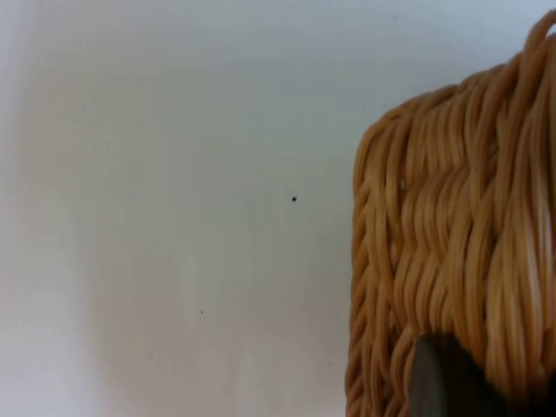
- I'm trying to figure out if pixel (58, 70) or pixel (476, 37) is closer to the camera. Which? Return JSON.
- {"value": "pixel (58, 70)"}
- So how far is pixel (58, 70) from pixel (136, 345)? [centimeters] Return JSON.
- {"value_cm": 12.1}
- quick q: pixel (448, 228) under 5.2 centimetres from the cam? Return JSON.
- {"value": false}
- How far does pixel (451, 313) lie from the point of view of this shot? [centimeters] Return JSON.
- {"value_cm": 11.2}
